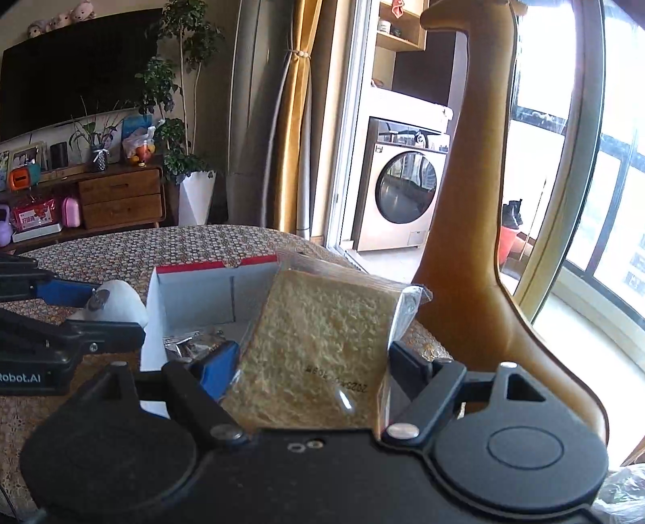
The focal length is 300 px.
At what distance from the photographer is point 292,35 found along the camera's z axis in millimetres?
1094

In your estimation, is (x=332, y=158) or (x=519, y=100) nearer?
(x=332, y=158)

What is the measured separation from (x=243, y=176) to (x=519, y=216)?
1.92m

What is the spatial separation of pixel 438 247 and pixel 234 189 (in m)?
1.35

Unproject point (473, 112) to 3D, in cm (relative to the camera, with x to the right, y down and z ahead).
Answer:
(30.3, -31.3, 45.9)

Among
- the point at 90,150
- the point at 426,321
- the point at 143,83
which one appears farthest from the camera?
the point at 90,150

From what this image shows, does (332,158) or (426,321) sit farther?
(332,158)

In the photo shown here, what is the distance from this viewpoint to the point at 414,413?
6.4 centimetres

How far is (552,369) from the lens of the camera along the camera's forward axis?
1.358 ft

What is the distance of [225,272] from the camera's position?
0.37 meters

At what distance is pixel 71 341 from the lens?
0.329ft

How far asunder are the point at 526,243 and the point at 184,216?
239.9 cm

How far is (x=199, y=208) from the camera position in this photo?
65.20 inches

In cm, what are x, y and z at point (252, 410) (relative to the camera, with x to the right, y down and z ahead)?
(-2.6, 5.5, 11.1)

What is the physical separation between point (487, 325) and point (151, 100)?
181.2 cm

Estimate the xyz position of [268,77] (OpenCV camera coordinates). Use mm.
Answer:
(-246, -1012, 1286)

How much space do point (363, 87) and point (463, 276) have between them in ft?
3.96

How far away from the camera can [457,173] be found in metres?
0.53

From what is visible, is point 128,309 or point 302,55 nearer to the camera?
point 128,309

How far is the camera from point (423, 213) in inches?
74.77

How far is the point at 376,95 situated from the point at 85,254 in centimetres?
148.2

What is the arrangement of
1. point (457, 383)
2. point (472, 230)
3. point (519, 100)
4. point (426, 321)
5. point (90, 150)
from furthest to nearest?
1. point (519, 100)
2. point (90, 150)
3. point (426, 321)
4. point (472, 230)
5. point (457, 383)

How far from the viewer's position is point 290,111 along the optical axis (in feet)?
4.22
